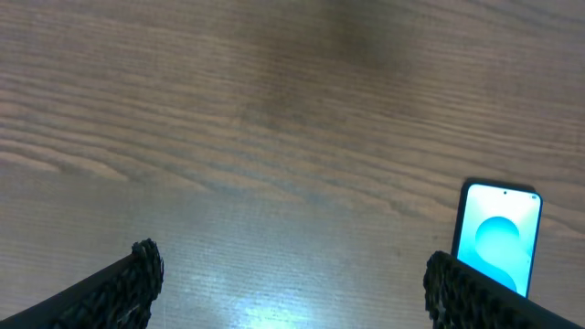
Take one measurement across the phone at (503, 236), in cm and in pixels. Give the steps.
Actual span: about 7.6 cm
Opposite edges: (455, 229), (536, 242)
Span in pixels = sqrt((536 - 455)^2 + (242 - 229)^2) = 82 px
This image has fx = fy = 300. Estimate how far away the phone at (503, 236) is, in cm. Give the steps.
Depth = focal length * actual span / span in pixels = 300 * 7.6 / 82 = 27.8 cm
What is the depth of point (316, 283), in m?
0.274
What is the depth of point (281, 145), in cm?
27.3
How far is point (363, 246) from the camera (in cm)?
27.7
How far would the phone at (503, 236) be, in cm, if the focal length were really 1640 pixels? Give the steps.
Depth = focal length * actual span / span in pixels = 1640 * 7.6 / 82 = 152.0 cm
